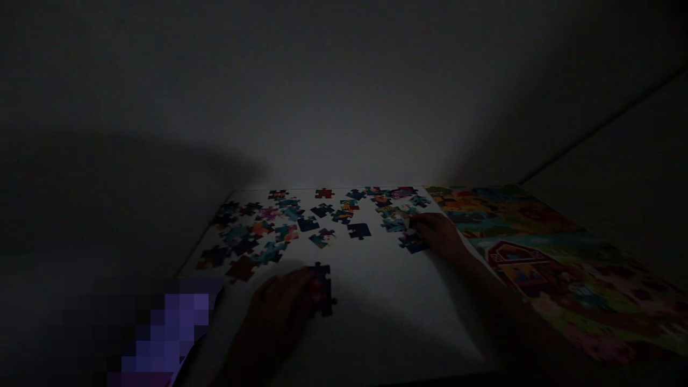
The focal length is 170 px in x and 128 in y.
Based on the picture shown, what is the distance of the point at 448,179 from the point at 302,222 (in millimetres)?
480

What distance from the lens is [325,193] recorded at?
0.485m

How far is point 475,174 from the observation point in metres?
0.540

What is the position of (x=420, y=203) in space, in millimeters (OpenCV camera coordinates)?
(221, 33, 467)

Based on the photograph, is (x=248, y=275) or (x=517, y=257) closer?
(x=248, y=275)

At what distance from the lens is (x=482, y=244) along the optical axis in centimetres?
36.4

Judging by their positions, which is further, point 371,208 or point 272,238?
point 371,208

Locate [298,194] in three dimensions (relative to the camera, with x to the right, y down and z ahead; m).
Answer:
(-0.124, 0.001, 0.482)

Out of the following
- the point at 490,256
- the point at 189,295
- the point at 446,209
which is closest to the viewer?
the point at 189,295

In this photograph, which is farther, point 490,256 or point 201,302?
point 490,256

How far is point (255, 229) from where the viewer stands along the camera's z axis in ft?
1.239

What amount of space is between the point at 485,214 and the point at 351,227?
1.175 ft

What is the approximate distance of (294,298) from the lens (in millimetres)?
258

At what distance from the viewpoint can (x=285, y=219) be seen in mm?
404

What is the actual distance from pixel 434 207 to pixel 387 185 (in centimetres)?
15.3

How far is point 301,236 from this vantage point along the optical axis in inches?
14.34

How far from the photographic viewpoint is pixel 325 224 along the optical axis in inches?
15.49

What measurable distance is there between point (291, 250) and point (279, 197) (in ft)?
0.670

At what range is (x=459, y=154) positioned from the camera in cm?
53.9

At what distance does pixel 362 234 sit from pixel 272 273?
0.198 meters

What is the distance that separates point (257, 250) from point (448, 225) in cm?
39.7

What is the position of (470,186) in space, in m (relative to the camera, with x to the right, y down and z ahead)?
(0.418, -0.032, 0.539)

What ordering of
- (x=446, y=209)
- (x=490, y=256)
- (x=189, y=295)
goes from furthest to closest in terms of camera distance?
(x=446, y=209) > (x=490, y=256) > (x=189, y=295)
